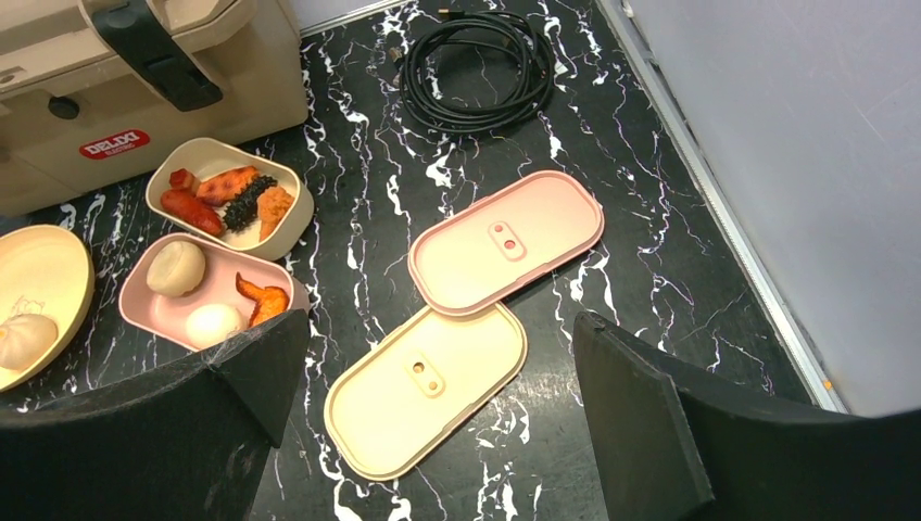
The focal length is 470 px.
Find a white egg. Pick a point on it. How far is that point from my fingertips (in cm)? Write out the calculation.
Where the fingertips would meet: pixel (436, 321), depth ≈ 14.9 cm
White egg: pixel (215, 322), depth ≈ 42.9 cm
Ahead = object depth - fingertip depth = 42.9 - 14.9 = 28.0 cm
Right of the fingertips ≈ -21.8 cm
Down from the fingertips ≈ 3.5 cm
Straight-line distance = √(ahead² + right² + down²) = √(28.0² + (-21.8)² + 3.5²) = 35.7 cm
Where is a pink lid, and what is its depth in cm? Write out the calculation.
Location: (529, 227)
Edges: (419, 290), (589, 193)
Size in pixels = √((589 - 419)² + (290 - 193)²) = 196 px
Physical size ≈ 18.8 cm
Distance = focal length × physical size / size in pixels = 470 × 18.8 / 196 = 45.1 cm
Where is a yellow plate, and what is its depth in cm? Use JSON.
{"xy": [46, 263], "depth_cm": 54.8}
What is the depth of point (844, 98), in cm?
29.5
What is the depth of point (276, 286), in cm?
47.5
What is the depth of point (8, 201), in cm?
55.7
